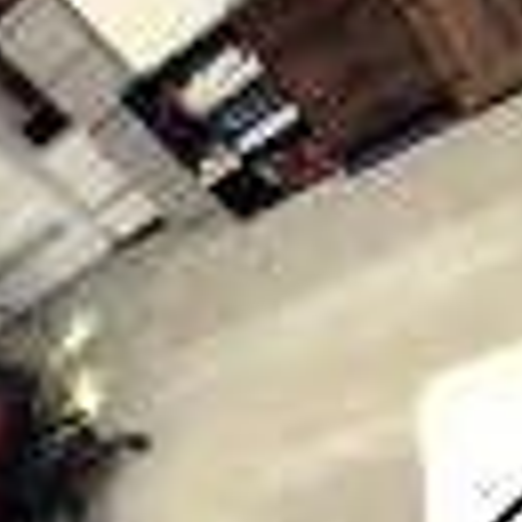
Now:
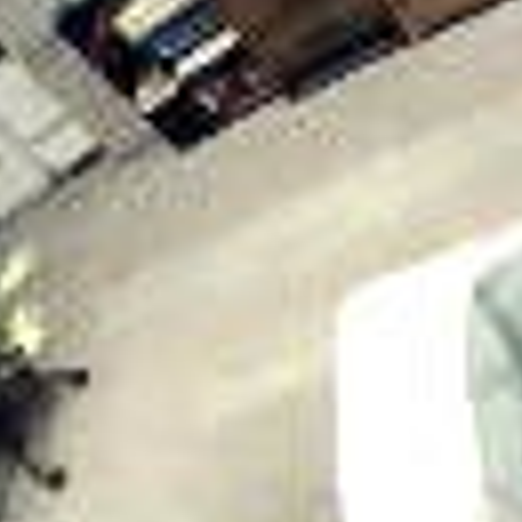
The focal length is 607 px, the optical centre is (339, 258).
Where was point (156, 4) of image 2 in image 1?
[221, 78]
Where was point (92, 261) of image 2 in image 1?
[155, 326]
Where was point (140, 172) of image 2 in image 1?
[203, 240]
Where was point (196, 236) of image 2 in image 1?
[259, 306]
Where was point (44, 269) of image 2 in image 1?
[106, 333]
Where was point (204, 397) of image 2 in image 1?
[268, 466]
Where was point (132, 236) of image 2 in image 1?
[195, 303]
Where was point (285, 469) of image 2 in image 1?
out of view
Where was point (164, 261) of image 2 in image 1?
[227, 329]
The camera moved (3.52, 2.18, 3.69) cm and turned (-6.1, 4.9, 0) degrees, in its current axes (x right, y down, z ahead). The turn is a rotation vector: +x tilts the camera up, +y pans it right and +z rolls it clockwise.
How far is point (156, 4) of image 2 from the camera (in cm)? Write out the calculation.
Match in image 1: (221, 78)
Lens distortion: too large to triangulate
Estimated depth ≈ 224.2 cm
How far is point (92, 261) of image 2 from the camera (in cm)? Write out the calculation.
Match in image 1: (155, 326)
Lens distortion: too large to triangulate
Estimated depth ≈ 266.9 cm
